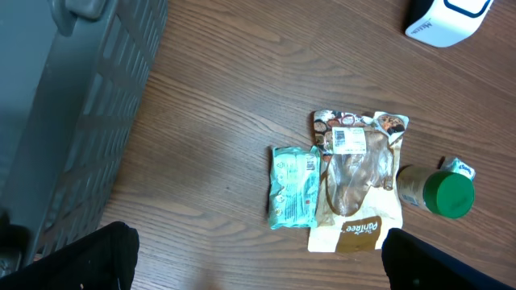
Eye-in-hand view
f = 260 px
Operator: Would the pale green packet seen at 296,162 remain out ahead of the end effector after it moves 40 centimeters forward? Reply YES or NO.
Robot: NO
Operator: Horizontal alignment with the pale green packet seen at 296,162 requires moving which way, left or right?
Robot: right
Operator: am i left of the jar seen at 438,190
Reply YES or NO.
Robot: YES
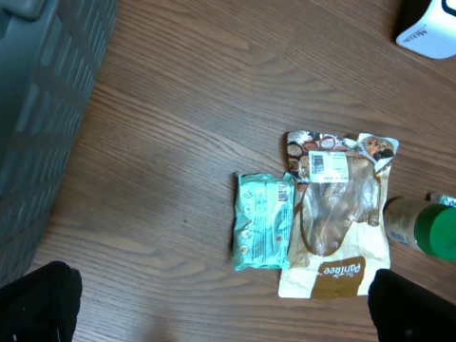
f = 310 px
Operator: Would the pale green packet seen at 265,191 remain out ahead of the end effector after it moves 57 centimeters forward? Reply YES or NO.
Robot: NO
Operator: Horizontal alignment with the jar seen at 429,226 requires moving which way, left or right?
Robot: right
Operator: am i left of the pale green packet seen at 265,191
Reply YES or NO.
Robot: YES
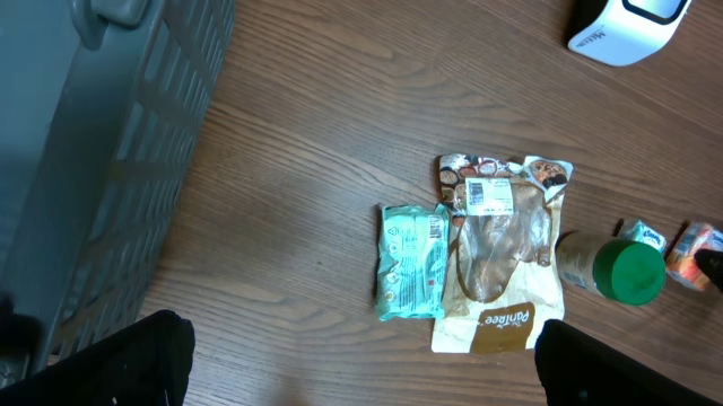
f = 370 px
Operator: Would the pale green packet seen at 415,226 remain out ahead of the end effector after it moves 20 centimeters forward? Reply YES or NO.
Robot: YES
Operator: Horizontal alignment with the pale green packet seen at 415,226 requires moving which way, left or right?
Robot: right
